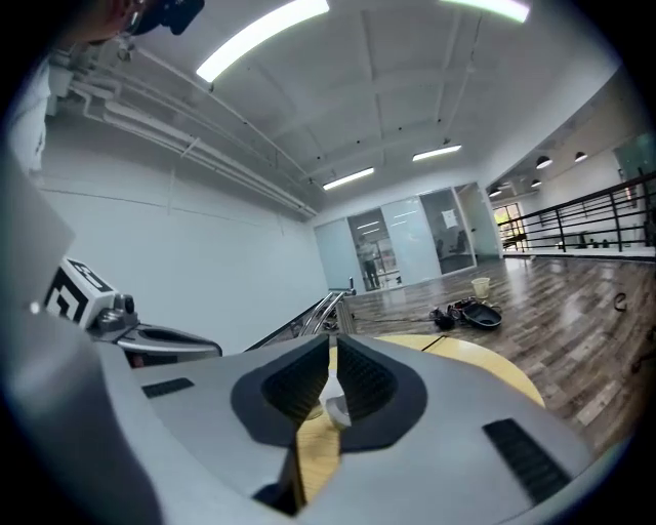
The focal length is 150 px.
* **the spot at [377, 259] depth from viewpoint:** 4.51 meters
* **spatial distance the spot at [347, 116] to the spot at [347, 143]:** 0.82 meters
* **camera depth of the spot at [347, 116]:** 2.56 meters
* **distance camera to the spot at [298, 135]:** 2.84 meters
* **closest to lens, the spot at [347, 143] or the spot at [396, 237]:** The spot at [347, 143]
